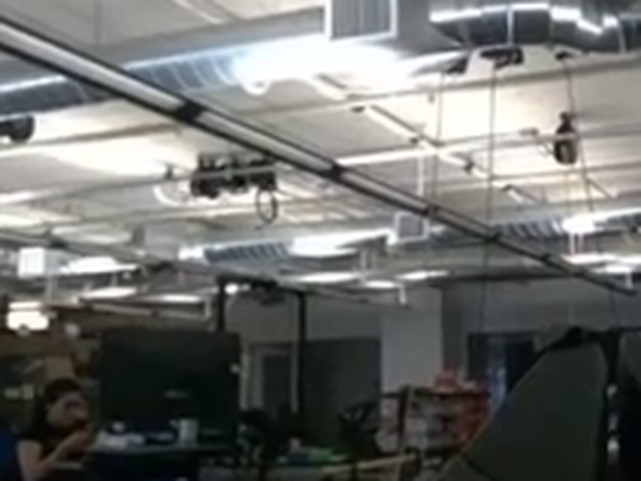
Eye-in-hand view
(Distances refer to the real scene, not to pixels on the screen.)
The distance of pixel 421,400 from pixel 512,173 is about 1.20 m.
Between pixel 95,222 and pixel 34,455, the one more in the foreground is pixel 34,455.
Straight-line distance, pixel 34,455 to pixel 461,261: 2.06 m.
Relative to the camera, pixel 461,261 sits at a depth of 4.83 m.
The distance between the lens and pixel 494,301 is 4.78 m.
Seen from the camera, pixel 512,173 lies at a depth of 4.82 m.
